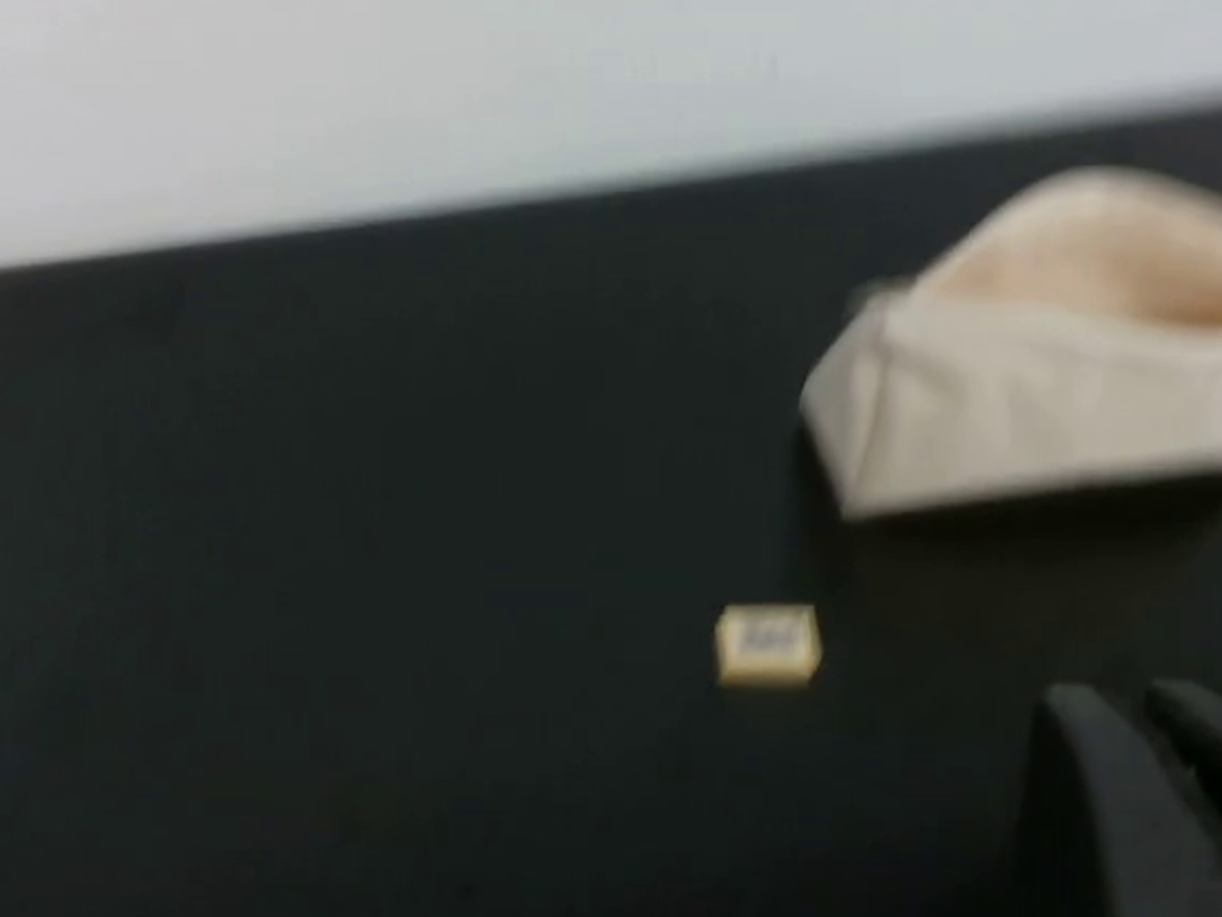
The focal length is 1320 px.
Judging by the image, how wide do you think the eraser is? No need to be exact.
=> 4 cm.
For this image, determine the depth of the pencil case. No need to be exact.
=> 45 cm.
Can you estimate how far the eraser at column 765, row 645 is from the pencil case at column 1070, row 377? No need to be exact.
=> 14 cm.
